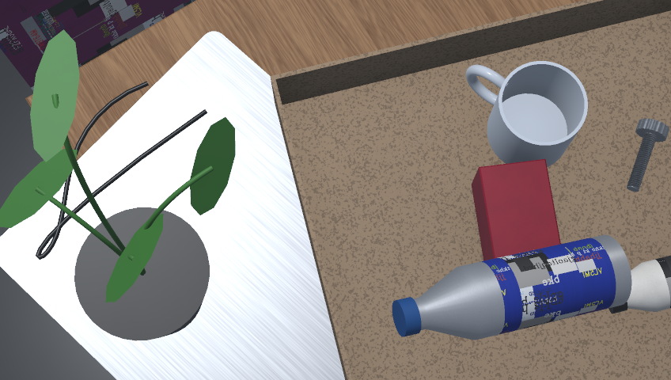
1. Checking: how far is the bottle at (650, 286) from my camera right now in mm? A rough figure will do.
989
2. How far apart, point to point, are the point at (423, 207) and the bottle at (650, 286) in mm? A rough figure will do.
214
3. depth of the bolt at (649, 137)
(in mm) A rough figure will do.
1052
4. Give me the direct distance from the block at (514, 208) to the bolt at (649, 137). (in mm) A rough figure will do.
161
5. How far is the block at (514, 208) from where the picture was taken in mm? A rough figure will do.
991
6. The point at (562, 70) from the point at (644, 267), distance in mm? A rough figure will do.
188
